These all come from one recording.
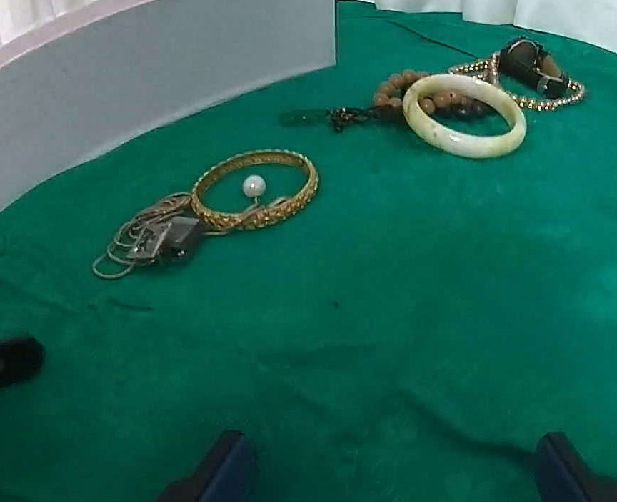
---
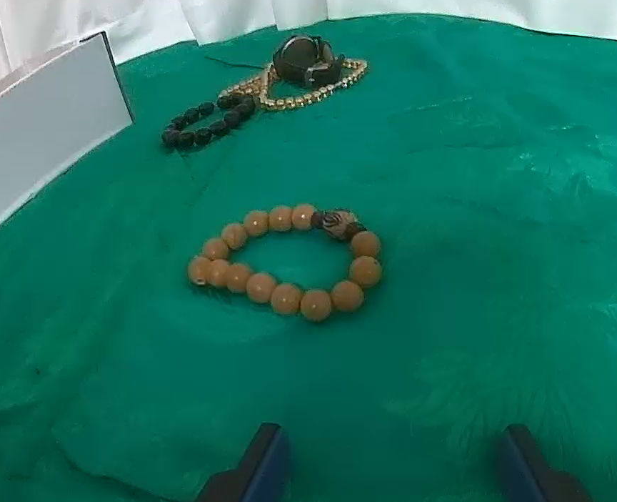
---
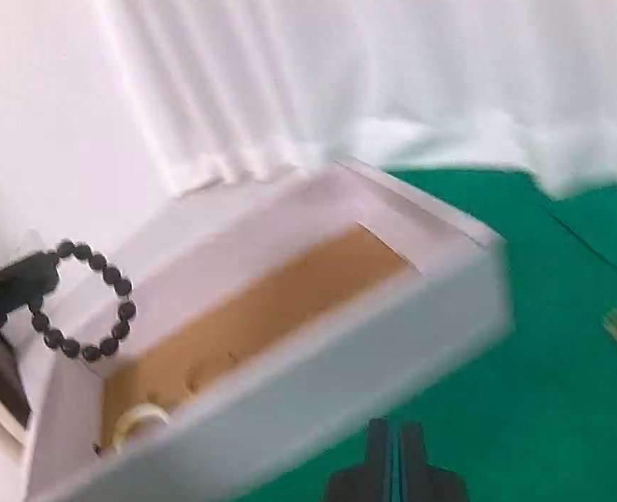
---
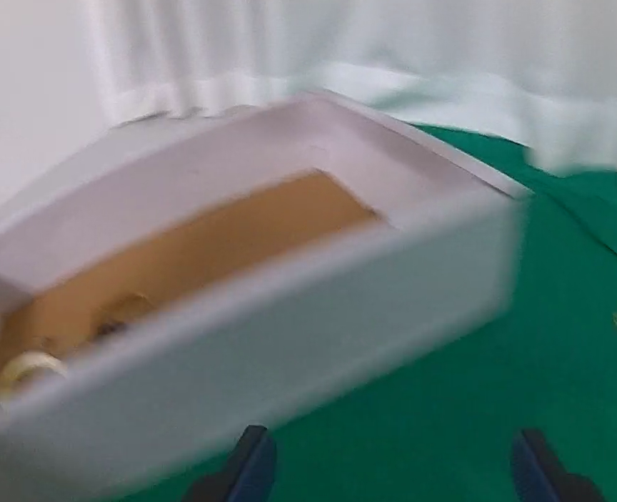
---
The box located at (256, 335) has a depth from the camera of twenty-two centimetres.
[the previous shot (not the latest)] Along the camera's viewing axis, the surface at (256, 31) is seventy-five centimetres out.
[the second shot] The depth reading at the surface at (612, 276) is fourteen centimetres.
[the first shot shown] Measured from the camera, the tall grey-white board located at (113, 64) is twenty-seven centimetres away.
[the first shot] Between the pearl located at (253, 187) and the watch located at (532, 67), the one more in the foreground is the pearl.
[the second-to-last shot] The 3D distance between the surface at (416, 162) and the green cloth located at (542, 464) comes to fifty-three centimetres.
